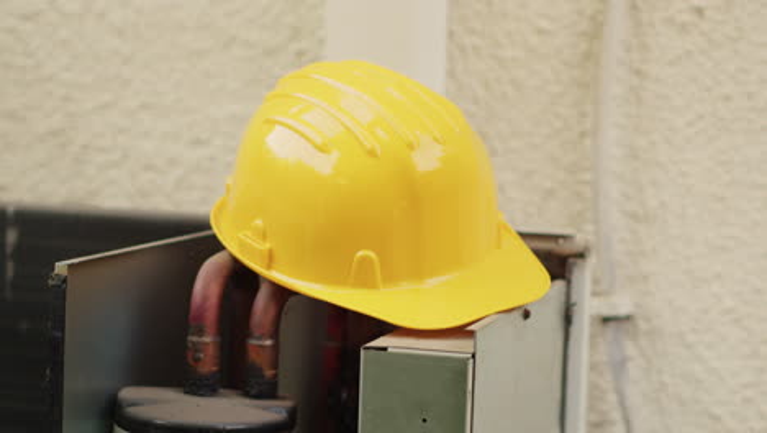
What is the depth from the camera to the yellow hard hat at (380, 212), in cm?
210.9
